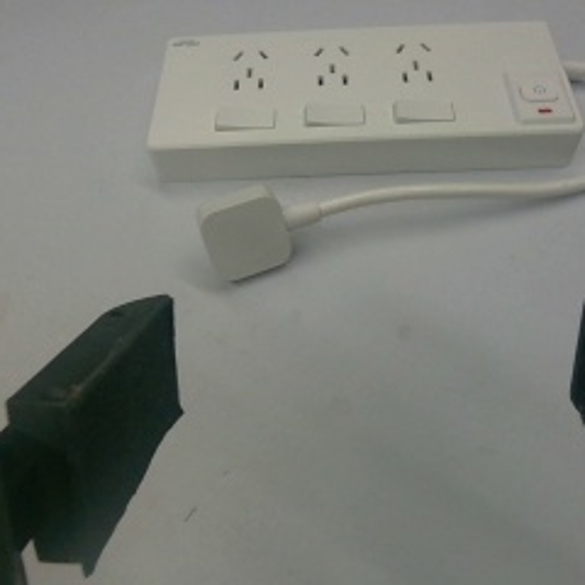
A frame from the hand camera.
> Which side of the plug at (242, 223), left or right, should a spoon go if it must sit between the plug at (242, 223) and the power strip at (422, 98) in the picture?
right
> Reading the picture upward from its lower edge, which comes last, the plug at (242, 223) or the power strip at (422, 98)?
the power strip
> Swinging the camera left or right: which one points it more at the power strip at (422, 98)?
right
